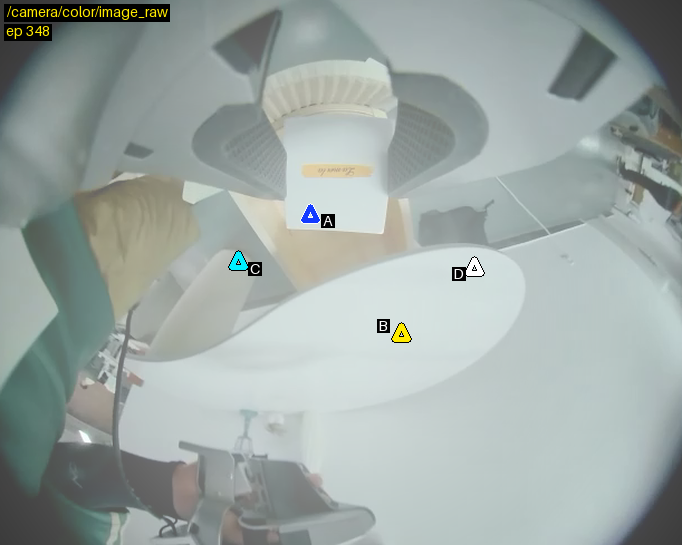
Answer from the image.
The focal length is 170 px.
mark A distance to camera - 97 mm.
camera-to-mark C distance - 854 mm.
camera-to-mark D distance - 142 mm.
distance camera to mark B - 200 mm.
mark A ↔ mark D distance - 160 mm.
